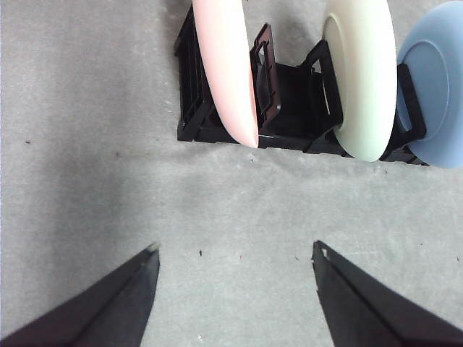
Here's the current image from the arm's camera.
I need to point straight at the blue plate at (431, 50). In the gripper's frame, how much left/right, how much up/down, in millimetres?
The gripper should go 224 mm right and 71 mm up.
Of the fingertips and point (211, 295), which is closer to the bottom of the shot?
Point (211, 295) is nearer the bottom of the shot than the fingertips.
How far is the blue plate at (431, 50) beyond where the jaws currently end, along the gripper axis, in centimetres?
30.2 cm from the fingertips.
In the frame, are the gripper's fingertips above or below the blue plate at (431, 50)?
The gripper's fingertips appear below the blue plate at (431, 50) in the frame.
